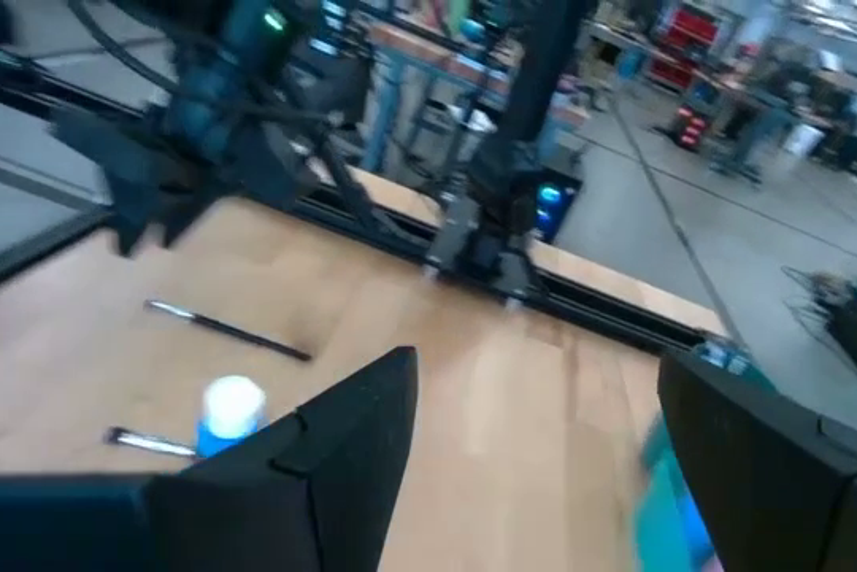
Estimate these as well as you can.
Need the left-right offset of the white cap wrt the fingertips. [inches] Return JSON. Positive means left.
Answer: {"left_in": 5.9}
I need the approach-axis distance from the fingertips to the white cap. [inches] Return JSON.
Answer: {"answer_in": 5.4}
